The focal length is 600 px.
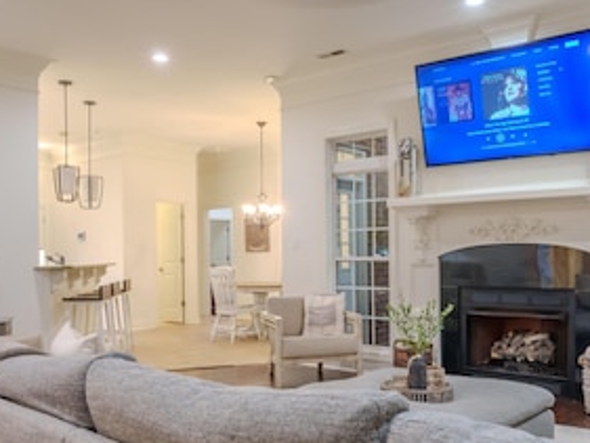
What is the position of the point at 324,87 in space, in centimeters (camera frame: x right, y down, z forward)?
(31, -128, 587)

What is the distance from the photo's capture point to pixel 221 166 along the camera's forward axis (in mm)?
10359

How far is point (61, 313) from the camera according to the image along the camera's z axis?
264 inches

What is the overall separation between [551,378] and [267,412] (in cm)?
386

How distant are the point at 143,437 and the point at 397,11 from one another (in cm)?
374

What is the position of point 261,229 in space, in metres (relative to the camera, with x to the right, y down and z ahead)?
(-0.50, 0.15, 9.61)

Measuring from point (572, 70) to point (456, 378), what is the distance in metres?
2.43

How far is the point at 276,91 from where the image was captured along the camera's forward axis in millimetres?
6458

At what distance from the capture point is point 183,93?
260 inches

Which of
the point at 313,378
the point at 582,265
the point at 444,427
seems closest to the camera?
the point at 444,427

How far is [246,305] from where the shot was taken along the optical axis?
878 centimetres

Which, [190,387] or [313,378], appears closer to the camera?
[190,387]

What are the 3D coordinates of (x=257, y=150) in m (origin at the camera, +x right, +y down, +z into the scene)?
(-0.57, -1.12, 9.76)

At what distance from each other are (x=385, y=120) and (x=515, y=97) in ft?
4.16

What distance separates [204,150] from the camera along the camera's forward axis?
10.1 meters

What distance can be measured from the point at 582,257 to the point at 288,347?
7.83 feet

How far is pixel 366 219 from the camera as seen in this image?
5.81 meters

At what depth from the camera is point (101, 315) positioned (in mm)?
6637

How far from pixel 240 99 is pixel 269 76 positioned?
916 mm

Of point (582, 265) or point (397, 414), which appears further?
point (582, 265)

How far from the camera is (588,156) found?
4.31 metres

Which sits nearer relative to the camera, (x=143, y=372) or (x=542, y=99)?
(x=143, y=372)

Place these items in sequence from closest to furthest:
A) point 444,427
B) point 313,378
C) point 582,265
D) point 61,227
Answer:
point 444,427, point 582,265, point 313,378, point 61,227
